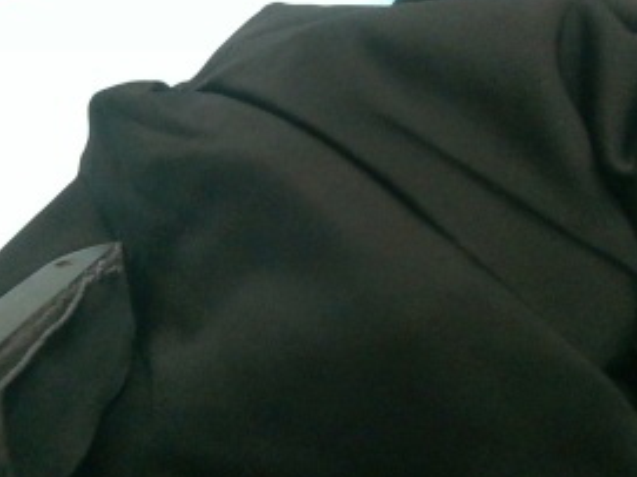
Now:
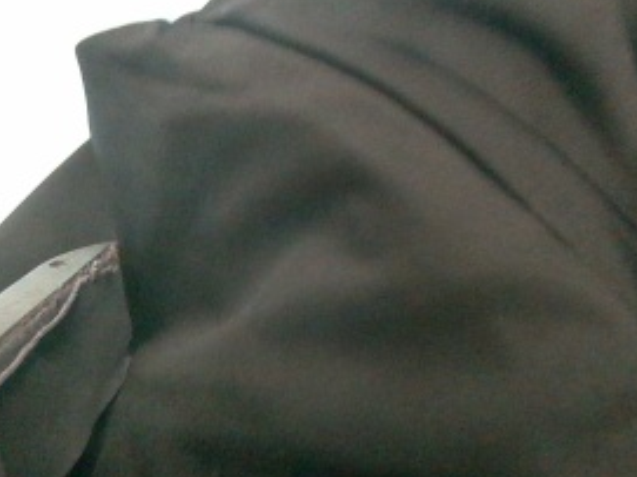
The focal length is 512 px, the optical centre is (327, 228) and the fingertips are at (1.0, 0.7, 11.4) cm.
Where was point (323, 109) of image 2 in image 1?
[280, 155]
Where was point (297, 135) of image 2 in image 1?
[262, 175]
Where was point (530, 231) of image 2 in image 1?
[457, 264]
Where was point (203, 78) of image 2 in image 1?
[188, 129]
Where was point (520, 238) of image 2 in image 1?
[448, 271]
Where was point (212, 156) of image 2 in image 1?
[195, 188]
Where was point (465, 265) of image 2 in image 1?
[404, 298]
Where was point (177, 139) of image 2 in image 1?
[164, 174]
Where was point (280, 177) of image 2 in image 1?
[248, 205]
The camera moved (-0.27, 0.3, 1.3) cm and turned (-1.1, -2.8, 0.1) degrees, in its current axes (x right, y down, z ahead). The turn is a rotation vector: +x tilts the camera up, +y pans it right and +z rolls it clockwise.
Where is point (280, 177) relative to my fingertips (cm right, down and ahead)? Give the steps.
Same point in image 1: (248, 205)
Lens distortion: small
Without the rotation = (248, 205) rotated by (1.1, 2.8, -0.1) degrees = (273, 195)
Disparity in y = 195 - 177 = 18 px
Pixels from centre = 195 - 228 = -33 px
Depth = (focal length * move down - pixels from centre * move ahead) / disparity = (512 * 0.3 - (-33) * 1.3) / 18 = (153.6 - (-42.9)) / 18 = 196.5 / 18 = 10.9 cm
Right of the camera = (x - centre x) * depth / focal length = (280 - 327) * 10.9 / 512 = -1.0 cm
Down from the camera = (y - centre y) * depth / focal length = (177 - 228) * 10.9 / 512 = -1.1 cm
From the fingertips = (right, down, depth) - fingertips = (-1.0, -1.1, 10.9) - (1.0, 0.7, 11.4) = (-2.0, -1.8, -0.5) cm
Between the fingers? no
